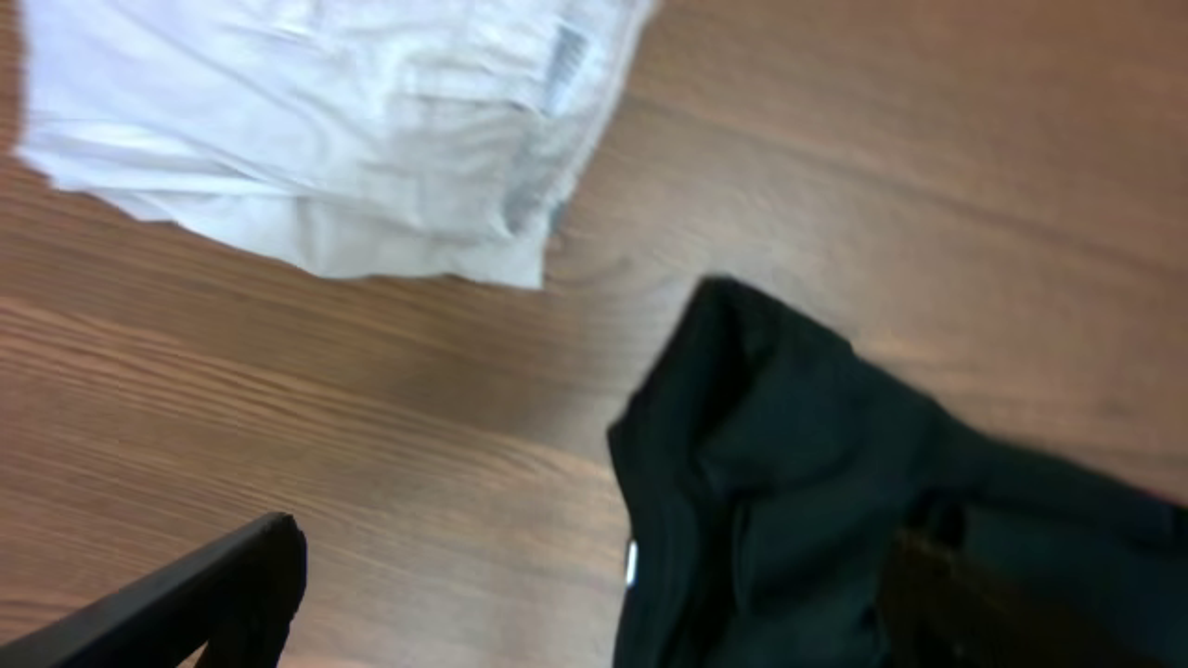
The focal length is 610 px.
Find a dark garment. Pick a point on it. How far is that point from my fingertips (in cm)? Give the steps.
Where the fingertips would meet: at (590, 548), depth: about 9.5 cm
Dark garment: at (786, 453), depth: about 36.3 cm
Ahead = object depth - fingertip depth = 36.3 - 9.5 = 26.8 cm
Right of the fingertips: about 11.5 cm
Down from the fingertips: about 3.8 cm
Distance = sqrt(ahead^2 + right^2 + down^2) = sqrt(26.8^2 + 11.5^2 + 3.8^2) = 29.4 cm
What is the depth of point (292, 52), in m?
0.243
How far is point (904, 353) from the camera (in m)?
0.369
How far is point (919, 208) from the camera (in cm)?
36.3
